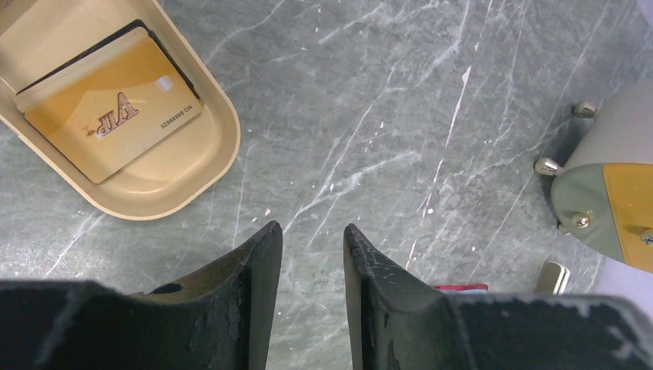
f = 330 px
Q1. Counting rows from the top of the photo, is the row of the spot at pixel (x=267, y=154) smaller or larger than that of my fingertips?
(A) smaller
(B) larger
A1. (A)

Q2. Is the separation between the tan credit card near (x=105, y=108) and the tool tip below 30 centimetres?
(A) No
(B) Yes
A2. (B)

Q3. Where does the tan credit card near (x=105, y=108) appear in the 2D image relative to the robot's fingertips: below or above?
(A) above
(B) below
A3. (A)

